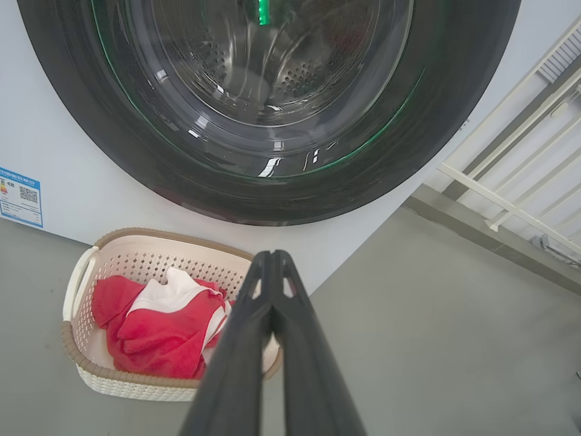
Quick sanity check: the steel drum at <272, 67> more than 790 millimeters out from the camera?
No.

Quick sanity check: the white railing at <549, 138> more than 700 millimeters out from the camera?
Yes.

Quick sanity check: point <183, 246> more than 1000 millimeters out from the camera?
No.

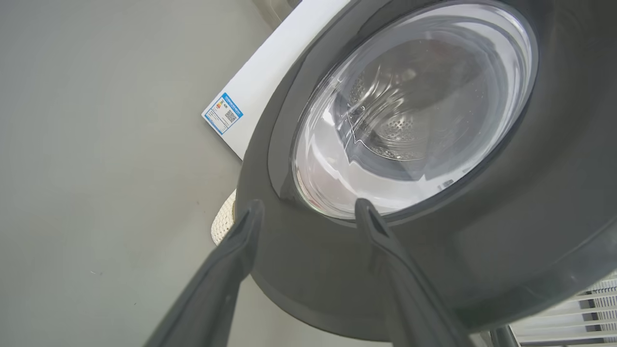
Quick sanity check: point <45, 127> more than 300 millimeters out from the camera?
Yes.

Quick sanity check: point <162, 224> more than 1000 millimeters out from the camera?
No.

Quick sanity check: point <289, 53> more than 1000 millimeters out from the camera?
No.

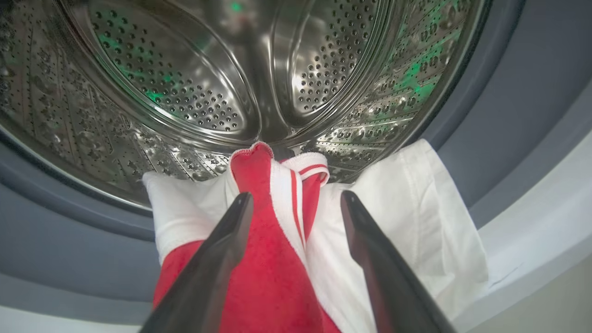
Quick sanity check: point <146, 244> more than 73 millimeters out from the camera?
Yes.

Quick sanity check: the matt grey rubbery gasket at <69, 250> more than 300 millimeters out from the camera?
No.

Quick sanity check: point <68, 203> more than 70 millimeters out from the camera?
Yes.

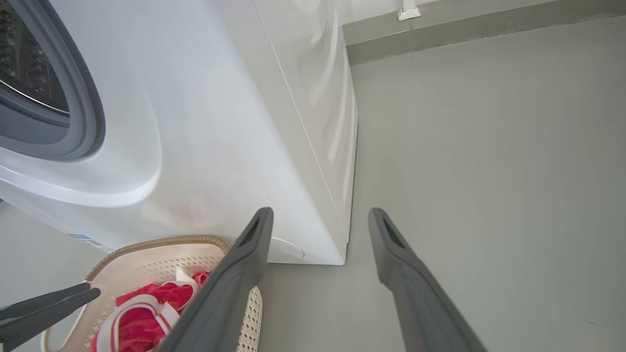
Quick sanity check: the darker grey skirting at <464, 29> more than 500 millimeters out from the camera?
Yes.

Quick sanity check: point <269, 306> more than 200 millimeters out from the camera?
Yes.

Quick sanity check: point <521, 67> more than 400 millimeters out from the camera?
Yes.

